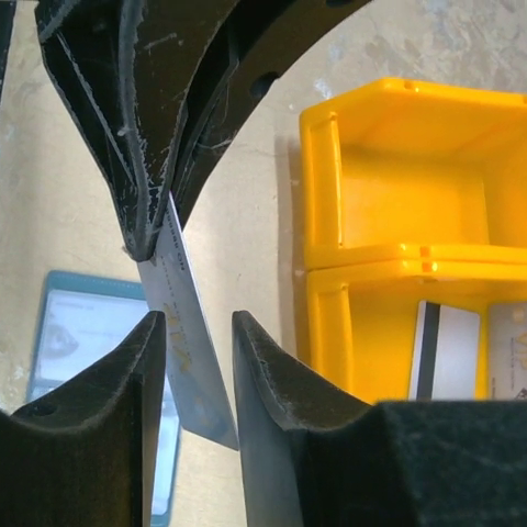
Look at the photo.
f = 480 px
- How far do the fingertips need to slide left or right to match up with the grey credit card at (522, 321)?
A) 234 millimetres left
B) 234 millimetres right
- B) 234 millimetres right
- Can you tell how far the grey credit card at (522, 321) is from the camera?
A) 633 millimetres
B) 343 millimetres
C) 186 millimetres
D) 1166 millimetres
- B) 343 millimetres
